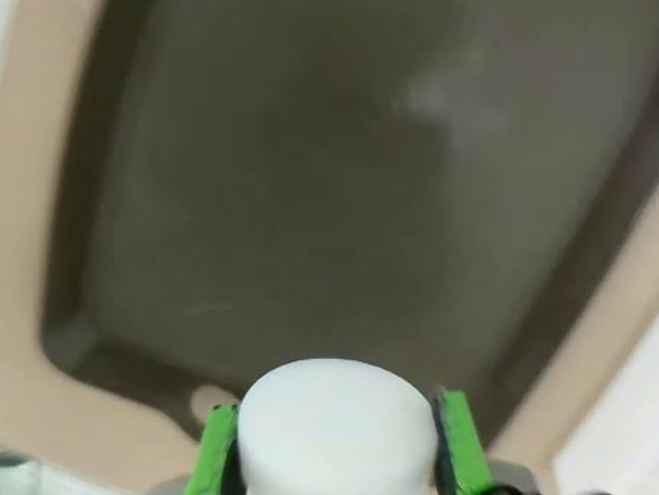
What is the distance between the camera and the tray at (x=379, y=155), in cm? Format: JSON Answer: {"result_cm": 28.2}
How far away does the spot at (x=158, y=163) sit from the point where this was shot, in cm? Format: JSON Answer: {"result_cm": 28.3}
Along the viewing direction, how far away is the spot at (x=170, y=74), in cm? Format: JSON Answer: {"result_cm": 26.4}
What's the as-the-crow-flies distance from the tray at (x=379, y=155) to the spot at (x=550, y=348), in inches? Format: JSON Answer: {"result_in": 5.9}
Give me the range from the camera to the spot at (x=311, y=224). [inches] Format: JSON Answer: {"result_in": 11.7}
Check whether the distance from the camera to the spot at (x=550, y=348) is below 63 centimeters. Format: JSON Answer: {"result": true}
